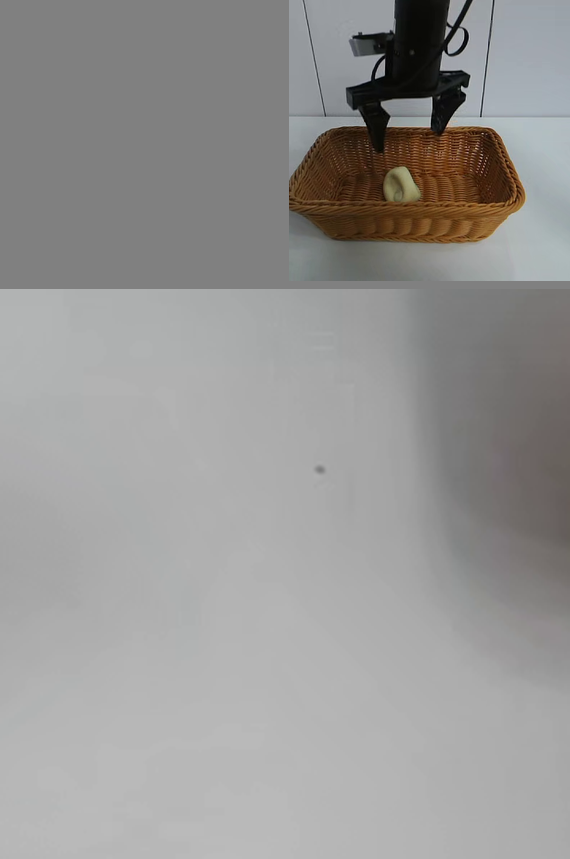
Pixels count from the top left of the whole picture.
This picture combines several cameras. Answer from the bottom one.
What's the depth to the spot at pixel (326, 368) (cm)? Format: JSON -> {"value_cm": 51}
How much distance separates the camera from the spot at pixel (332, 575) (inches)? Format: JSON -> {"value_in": 18}
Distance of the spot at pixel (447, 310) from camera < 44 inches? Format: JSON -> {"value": true}
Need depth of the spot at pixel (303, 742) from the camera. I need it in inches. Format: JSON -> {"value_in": 16}
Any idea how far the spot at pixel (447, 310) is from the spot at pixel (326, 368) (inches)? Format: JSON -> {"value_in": 2}
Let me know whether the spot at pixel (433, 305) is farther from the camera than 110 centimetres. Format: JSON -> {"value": false}
